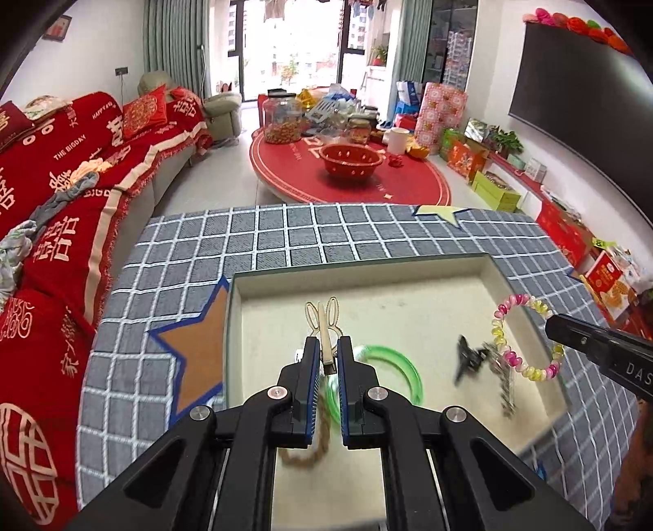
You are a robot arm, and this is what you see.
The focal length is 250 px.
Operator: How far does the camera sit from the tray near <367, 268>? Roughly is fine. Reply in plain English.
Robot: The camera is 244 millimetres from the tray near <367, 268>.
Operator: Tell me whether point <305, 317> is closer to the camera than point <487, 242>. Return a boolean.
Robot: true
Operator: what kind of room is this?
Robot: it looks like a living room, with a red-covered sofa and a big tv on the wall.
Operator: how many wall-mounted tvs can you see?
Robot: just one
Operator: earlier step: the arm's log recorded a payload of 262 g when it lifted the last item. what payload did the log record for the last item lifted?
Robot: the log recorded a payload of 262 g.
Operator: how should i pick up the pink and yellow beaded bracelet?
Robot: grip it gently by one section of beads and lift slowly so the string doesn't get strained.
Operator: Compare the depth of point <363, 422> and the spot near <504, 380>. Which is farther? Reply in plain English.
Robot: The farther one is the spot near <504, 380>.
